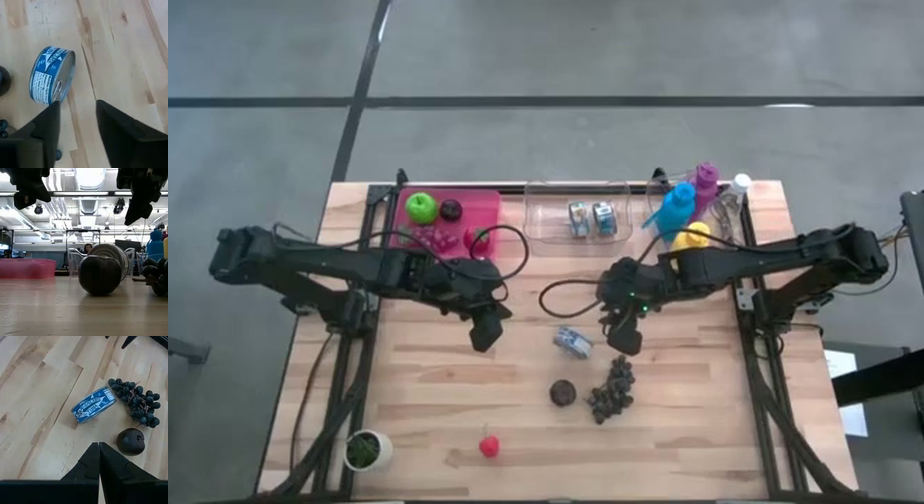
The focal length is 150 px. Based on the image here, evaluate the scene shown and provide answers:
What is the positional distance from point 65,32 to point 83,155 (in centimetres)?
21.0

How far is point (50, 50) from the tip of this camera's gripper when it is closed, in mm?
106

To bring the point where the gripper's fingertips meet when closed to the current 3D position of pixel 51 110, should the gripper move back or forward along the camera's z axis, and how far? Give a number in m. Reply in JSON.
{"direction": "back", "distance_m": 0.023}

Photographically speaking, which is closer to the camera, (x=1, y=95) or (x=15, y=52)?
(x=1, y=95)

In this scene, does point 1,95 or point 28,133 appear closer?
point 28,133

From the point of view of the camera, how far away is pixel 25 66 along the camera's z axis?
10.38 inches

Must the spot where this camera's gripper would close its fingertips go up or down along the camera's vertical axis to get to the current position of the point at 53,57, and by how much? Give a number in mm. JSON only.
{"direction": "up", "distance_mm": 50}

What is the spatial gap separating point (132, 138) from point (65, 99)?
0.19 m

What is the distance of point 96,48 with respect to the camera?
10.45 inches

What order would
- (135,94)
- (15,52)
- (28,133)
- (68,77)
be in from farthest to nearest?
(15,52), (135,94), (68,77), (28,133)

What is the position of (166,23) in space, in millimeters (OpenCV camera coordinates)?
(138, -102, 269)

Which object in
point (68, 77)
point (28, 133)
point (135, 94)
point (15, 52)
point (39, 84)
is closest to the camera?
point (28, 133)

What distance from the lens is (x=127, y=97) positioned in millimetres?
249

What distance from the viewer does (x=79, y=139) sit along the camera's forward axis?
0.784ft

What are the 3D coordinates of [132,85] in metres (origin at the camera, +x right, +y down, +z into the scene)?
(0.077, 0.002, 0.252)

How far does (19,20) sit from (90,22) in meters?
0.14

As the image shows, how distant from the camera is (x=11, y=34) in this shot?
0.28 meters

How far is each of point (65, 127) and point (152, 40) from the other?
203 mm

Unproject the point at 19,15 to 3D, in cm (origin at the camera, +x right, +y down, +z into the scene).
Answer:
(-12.7, -13.5, 28.3)

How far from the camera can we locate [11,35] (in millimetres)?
276

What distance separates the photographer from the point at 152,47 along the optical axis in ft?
0.86

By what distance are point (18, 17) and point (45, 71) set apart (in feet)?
0.59

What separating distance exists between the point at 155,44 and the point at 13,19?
263 mm

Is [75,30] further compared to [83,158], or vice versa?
[75,30]

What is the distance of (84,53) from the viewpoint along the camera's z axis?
10.42 inches

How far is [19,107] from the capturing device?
9.87 inches

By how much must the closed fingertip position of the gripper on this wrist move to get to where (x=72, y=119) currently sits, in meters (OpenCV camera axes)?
(-0.017, 0.039, 0.135)
